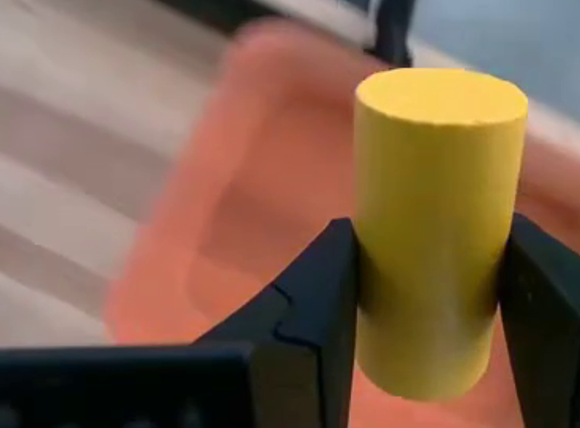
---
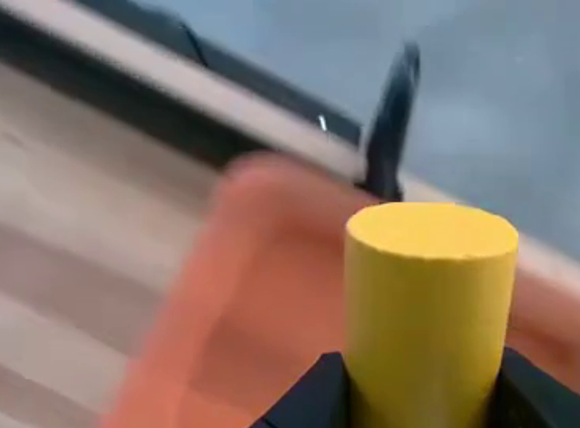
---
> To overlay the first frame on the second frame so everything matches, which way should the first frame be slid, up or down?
down
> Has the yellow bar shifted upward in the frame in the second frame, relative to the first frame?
no
